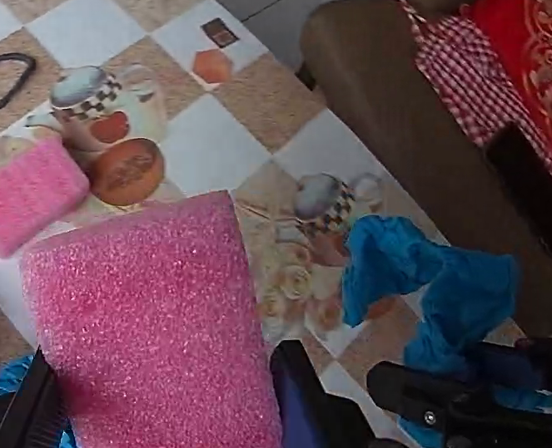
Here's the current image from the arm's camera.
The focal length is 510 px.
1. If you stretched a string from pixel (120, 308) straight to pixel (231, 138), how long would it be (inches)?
10.2 in
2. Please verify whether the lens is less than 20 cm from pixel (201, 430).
yes
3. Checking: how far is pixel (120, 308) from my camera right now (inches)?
3.8 in
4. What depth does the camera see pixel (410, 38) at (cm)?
60.7 cm
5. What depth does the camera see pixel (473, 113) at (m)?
0.586 m
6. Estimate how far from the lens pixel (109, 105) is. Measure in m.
0.322 m
